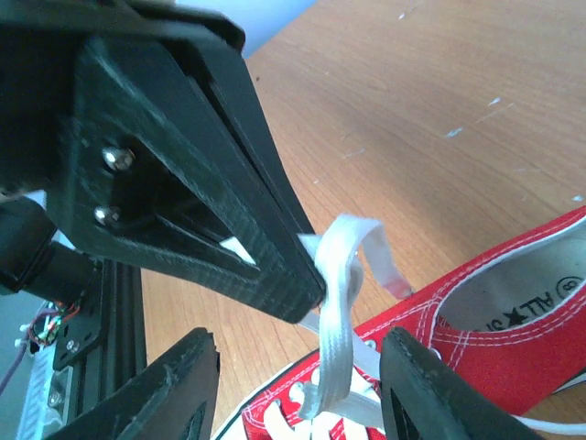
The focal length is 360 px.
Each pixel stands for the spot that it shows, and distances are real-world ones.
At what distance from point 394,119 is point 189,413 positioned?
0.300 metres

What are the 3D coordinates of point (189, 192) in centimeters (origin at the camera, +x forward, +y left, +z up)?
(12.4, 3.6, 0.9)

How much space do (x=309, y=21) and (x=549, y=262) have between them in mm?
505

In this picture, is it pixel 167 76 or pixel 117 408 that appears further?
pixel 167 76

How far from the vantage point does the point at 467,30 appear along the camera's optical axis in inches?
13.39

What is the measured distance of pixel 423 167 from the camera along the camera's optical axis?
276 mm

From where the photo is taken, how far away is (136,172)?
98 mm

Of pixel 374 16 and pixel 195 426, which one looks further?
pixel 374 16

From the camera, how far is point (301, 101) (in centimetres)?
42.6

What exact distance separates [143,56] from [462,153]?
9.50 inches

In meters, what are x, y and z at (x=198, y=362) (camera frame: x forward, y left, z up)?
(0.081, 0.021, -0.032)

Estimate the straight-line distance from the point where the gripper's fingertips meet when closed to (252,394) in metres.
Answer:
0.171

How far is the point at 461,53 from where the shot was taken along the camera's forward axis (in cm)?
32.5

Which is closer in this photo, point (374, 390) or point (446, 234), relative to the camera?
point (374, 390)

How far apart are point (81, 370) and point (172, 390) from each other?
36.7 centimetres

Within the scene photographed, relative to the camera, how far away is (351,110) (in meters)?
0.364

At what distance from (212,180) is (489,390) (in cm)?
13.1

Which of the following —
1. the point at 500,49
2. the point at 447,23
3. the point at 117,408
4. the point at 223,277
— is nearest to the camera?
the point at 117,408

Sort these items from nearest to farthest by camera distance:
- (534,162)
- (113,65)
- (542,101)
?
(113,65) < (534,162) < (542,101)

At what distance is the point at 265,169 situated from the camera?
0.096 metres

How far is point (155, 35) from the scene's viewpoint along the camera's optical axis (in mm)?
90

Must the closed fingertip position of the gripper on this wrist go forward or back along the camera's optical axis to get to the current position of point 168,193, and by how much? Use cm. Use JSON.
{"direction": "forward", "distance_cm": 2.3}

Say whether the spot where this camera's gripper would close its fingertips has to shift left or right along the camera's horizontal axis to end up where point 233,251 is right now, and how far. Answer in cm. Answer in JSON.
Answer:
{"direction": "left", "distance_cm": 1.9}

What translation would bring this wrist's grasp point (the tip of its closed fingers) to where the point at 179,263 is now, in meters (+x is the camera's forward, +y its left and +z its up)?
(0.007, 0.034, 0.021)

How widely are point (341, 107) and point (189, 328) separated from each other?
262 millimetres

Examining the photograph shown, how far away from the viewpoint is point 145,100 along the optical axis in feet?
0.258

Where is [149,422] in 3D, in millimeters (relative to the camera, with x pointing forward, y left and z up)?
(64, 26, -36)
